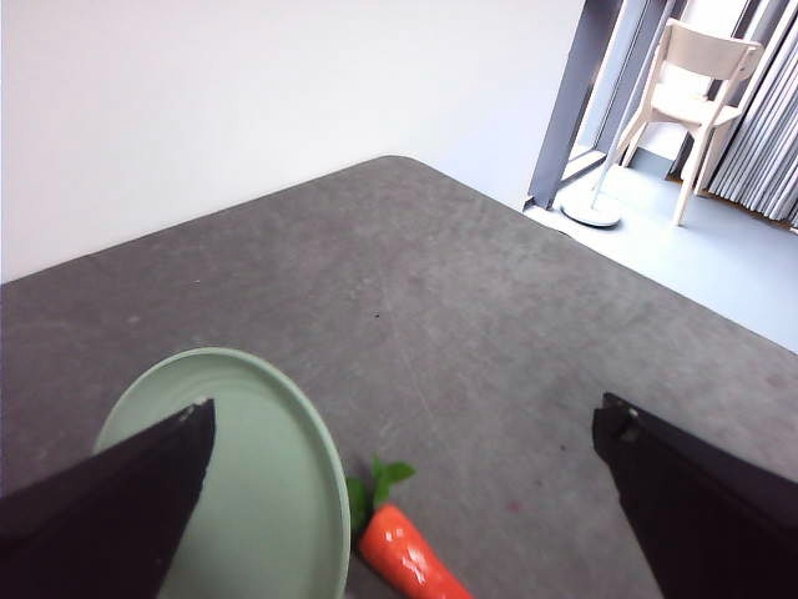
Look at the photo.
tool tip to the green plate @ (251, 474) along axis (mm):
183
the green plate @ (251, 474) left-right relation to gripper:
left
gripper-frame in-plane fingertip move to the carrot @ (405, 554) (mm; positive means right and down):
[-2, 240]
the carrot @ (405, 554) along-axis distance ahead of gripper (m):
0.201
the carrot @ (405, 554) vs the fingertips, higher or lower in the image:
lower
